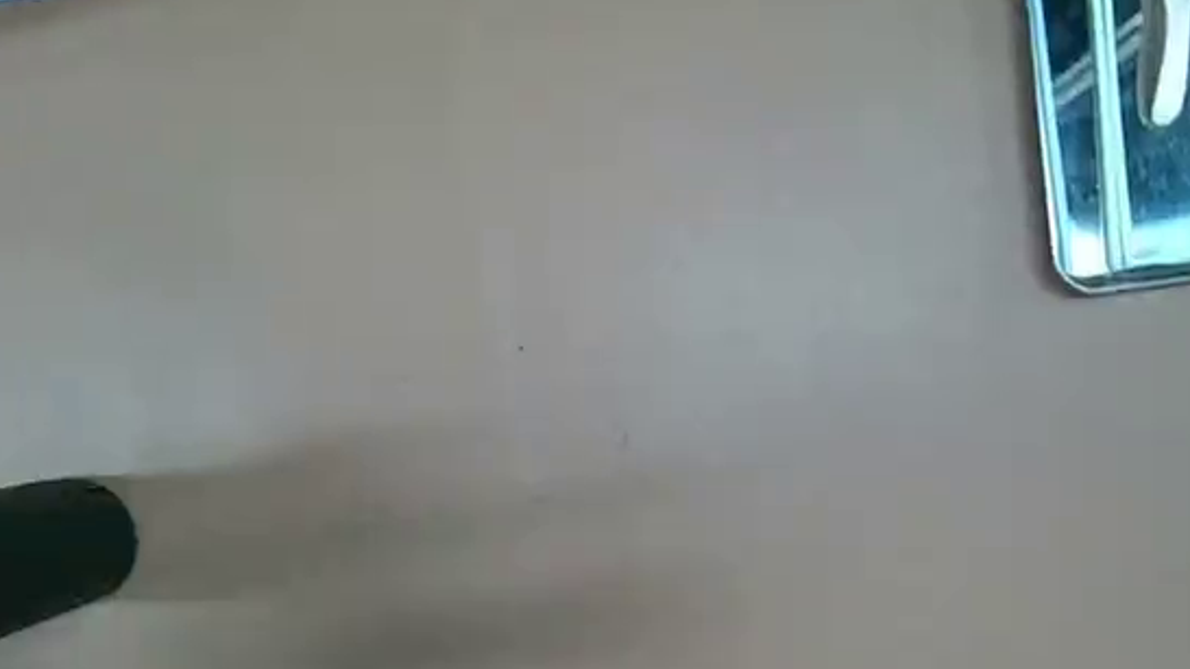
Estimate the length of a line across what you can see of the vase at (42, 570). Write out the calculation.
True span: about 9.0 cm
Endpoints: (28, 485), (51, 618)
Span in the image = sqrt((51 - 28)^2 + (618 - 485)^2) = 135 px
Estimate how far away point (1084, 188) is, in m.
0.573
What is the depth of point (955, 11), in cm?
57.5
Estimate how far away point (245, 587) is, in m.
0.617
